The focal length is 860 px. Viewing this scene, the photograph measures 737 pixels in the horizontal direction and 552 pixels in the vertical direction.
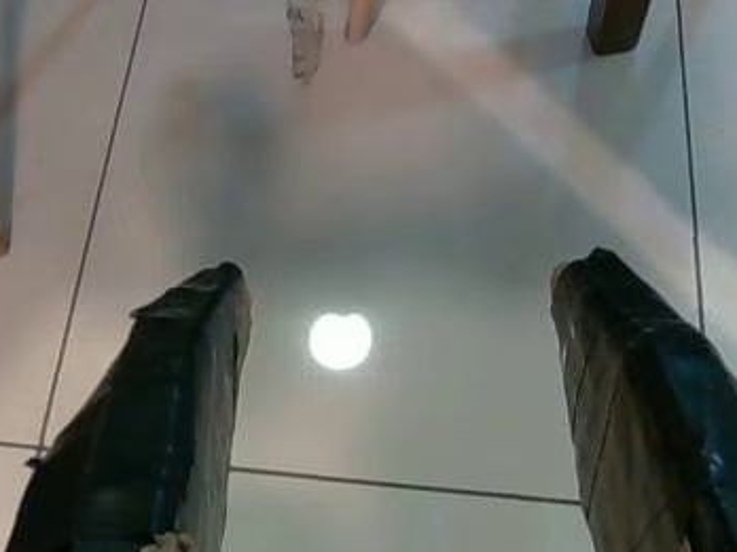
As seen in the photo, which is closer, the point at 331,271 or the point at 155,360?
the point at 155,360

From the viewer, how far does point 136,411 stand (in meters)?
0.071

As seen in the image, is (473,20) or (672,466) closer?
(672,466)

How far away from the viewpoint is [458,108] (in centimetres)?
80.9

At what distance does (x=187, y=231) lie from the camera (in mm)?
796

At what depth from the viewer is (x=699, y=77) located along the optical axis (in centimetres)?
79.3

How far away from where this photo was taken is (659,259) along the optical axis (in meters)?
0.742

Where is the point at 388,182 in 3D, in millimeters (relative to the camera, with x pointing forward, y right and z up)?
(795, 18, 87)

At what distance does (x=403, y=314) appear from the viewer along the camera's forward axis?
756 mm

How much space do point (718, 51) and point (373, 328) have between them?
0.412 meters

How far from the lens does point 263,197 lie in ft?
2.626

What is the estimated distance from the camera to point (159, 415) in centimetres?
7.0

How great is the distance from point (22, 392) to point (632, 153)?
586 mm

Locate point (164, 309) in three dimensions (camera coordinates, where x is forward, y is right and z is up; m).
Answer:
(0.087, -0.021, -0.003)

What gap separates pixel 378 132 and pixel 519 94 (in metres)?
0.138

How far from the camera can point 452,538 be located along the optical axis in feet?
2.227

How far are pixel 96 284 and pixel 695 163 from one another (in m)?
0.551

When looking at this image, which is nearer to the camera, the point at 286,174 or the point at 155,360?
the point at 155,360

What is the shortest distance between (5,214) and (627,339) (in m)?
0.826

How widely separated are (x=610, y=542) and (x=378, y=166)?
0.727 m

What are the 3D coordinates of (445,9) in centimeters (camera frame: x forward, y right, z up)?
(84.1, 7.7, 26.6)
